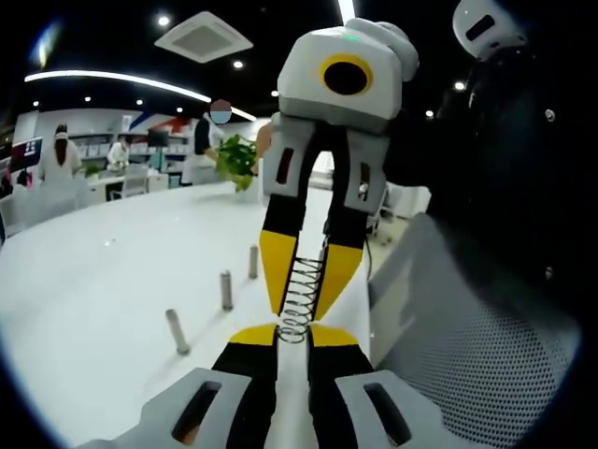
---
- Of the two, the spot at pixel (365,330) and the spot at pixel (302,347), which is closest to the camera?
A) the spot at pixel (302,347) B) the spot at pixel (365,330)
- A
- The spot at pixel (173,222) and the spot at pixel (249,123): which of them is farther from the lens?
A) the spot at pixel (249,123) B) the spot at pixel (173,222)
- A
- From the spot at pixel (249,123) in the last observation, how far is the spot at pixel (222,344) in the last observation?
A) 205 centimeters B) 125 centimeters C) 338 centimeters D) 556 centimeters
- D
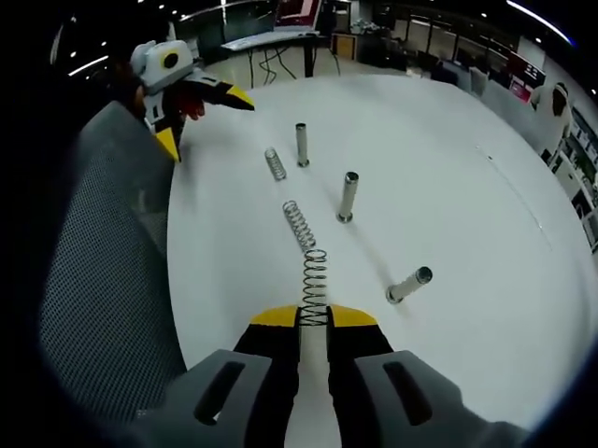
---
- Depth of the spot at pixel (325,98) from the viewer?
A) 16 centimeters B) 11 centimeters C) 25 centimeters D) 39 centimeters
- D
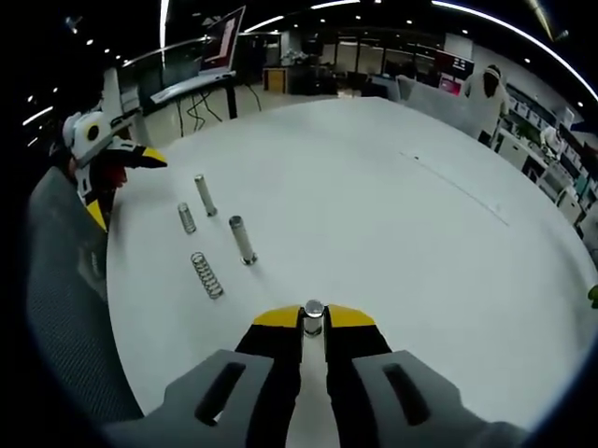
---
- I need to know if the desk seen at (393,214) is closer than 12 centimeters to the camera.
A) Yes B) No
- B
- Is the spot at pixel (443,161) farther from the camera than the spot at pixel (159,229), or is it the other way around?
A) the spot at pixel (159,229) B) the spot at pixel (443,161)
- B
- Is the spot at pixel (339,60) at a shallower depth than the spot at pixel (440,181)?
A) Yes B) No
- B
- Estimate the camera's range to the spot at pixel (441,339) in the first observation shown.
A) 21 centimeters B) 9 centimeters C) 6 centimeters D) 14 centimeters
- D
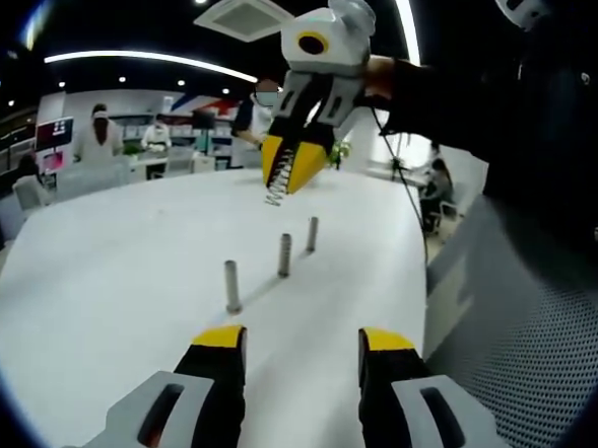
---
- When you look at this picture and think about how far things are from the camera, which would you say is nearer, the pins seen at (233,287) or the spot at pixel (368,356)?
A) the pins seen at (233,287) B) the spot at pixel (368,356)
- B
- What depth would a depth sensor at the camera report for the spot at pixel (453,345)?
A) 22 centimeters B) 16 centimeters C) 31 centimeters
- B
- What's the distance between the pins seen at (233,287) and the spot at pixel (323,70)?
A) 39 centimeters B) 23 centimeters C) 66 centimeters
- B
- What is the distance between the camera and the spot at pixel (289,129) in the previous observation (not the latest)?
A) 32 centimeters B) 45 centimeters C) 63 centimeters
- B
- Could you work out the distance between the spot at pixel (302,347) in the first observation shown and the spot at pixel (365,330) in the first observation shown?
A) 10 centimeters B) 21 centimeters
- A
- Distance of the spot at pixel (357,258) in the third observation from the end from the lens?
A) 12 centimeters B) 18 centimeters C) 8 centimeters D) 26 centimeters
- B
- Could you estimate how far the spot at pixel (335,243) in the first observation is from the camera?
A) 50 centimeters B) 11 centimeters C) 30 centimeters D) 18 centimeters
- B
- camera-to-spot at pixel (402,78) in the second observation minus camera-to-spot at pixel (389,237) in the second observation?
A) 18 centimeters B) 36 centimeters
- B
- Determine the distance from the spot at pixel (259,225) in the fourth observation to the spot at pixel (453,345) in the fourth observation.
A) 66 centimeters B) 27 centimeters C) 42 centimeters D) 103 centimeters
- C
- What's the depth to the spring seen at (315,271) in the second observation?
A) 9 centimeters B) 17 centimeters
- B
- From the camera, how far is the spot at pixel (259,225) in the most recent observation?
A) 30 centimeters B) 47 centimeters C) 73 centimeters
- B
